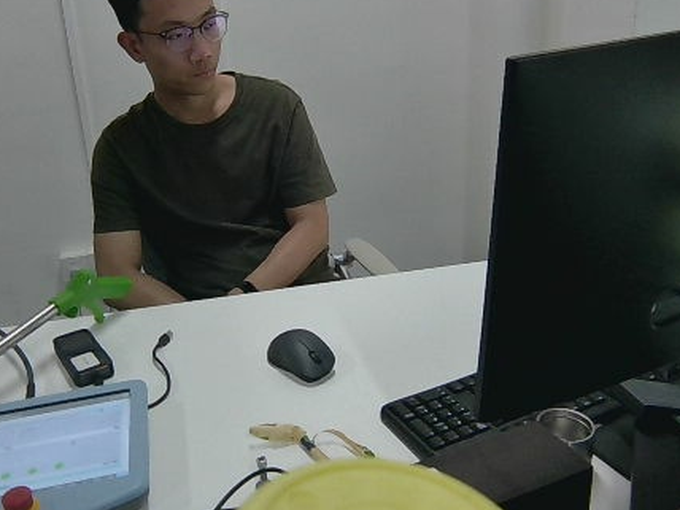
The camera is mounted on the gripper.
In this picture, how far from the camera is pixel (442,172)?
(A) 2.58 m (B) 1.58 m
(A)

At what distance from the camera does pixel (669,188) appear?
(A) 0.62 m (B) 0.28 m
(A)

Which of these is closer to the viewer: pixel (456,134) or pixel (425,328)?
(A) pixel (425,328) (B) pixel (456,134)
(A)

Could you estimate how far pixel (572,53) is from the camera?
(A) 0.52 m (B) 1.10 m
(A)

Measure how far pixel (425,328) and pixel (318,30) are from each other.
(A) 2.14 m (B) 1.48 m
(B)

Let me check the distance from pixel (456,134) to pixel (442,172).
(A) 0.04 m (B) 0.07 m (C) 0.14 m (D) 0.02 m
(C)

